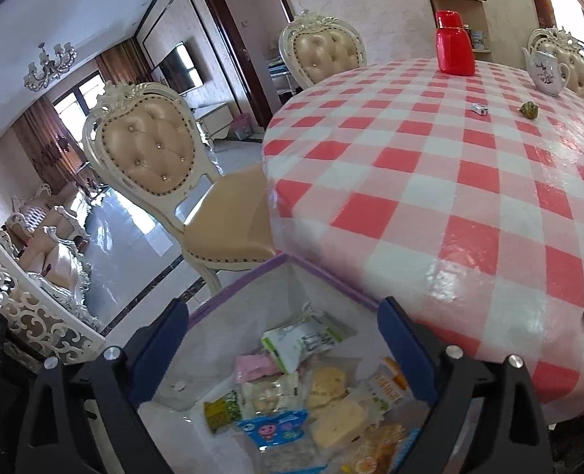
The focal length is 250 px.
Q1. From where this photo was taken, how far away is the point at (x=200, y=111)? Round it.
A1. about 117 inches

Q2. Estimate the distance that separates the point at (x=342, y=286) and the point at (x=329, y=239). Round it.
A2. about 2 inches

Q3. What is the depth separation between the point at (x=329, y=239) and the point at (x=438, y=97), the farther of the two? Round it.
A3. about 8 inches

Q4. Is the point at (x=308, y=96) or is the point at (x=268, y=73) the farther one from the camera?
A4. the point at (x=268, y=73)

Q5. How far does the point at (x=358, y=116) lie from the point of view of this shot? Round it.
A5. about 17 inches

